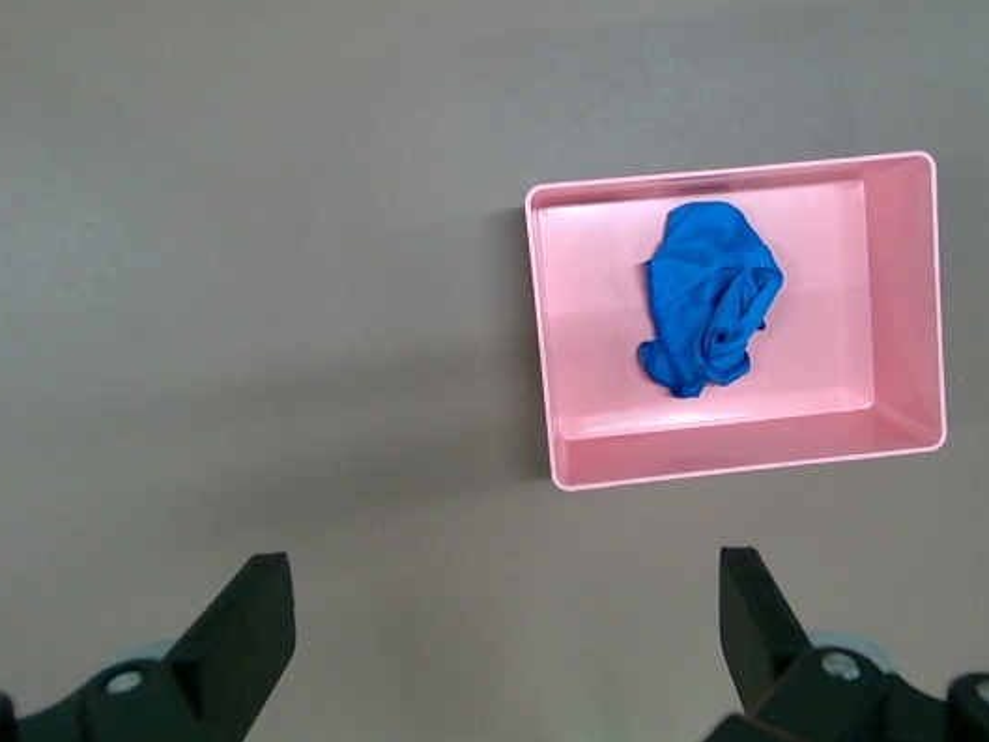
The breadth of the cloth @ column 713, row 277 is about 11 cm.
